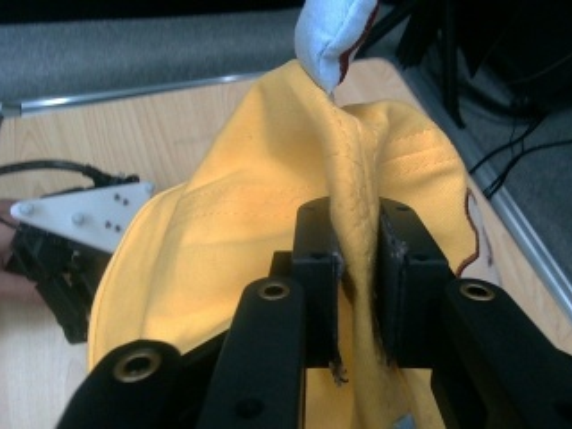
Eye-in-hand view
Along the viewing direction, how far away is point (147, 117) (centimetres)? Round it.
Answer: About 47 centimetres
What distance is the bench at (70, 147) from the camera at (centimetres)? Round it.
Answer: About 44 centimetres
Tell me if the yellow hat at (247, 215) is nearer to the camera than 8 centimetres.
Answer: No
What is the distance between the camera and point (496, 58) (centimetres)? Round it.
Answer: About 131 centimetres
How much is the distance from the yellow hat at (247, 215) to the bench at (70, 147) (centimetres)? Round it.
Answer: About 38 centimetres
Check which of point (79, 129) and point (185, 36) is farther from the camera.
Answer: Point (185, 36)
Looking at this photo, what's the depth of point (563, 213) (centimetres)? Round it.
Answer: About 128 centimetres
